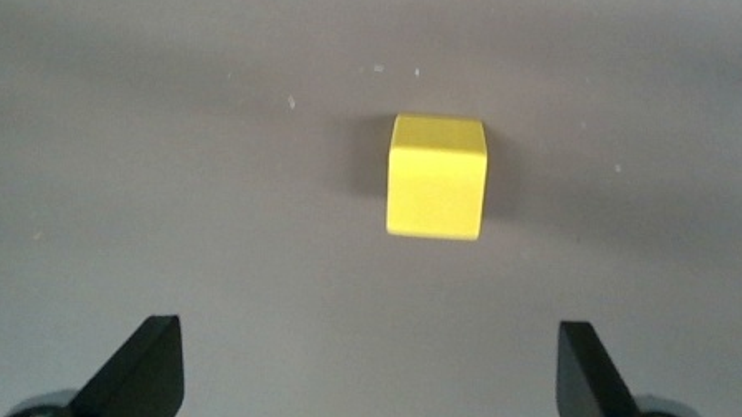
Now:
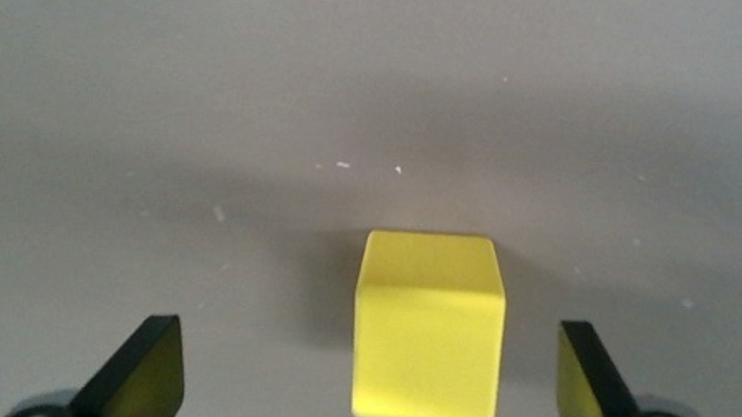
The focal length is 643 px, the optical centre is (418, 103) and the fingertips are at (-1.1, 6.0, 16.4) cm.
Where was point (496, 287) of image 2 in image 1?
[482, 148]
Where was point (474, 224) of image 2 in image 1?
[472, 110]
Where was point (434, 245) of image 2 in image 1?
[442, 124]
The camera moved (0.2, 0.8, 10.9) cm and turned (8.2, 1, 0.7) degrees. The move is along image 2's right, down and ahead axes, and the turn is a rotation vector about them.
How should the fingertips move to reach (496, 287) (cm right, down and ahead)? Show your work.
In image 1: (482, 148)
Lens distortion: small
Corrected for the turn = (482, 148) rotated by (-8.2, -1, -0.7) degrees = (473, 241)
Disparity in y = 241 − 287 = -46 px
Pixels from centre = 241 − 103 = 138 px
Depth = (focal length × move down − pixels from centre × move ahead) / disparity = (643 × 0.8 − 138 × 10.9) / (-46) = (514.4 − 1504.2) / (-46) = -989.8 / (-46) = 21.5 cm
Right of the camera = (x − centre x) × depth / focal length = (496 − 418) × 21.5 / 643 = 2.6 cm
Down from the camera = (y − centre y) × depth / focal length = (287 − 103) × 21.5 / 643 = 6.2 cm
Offset = (right, down, depth) − fingertips = (2.6, 6.2, 21.5) − (-1.1, 6.0, 16.4) = (3.7, 0.2, 5.1) cm
Would the fingertips close on that exact spot? no
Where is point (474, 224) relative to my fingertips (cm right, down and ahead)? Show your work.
In image 1: (472, 110)
Lens distortion: small
Corrected for the turn = (472, 110) rotated by (-8.2, -1, -0.7) degrees = (462, 202)
Disparity in y = 202 − 224 = -22 px
Pixels from centre = 202 − 103 = 99 px
Depth = (focal length × move down − pixels from centre × move ahead) / disparity = (643 × 0.8 − 99 × 10.9) / (-22) = (514.4 − 1079.1) / (-22) = -564.7 / (-22) = 25.7 cm
Right of the camera = (x − centre x) × depth / focal length = (474 − 418) × 25.7 / 643 = 2.2 cm
Down from the camera = (y − centre y) × depth / focal length = (224 − 103) × 25.7 / 643 = 4.8 cm
Offset = (right, down, depth) − fingertips = (2.2, 4.8, 25.7) − (-1.1, 6.0, 16.4) = (3.3, -1.2, 9.3) cm
Would the fingertips close on that exact spot? no
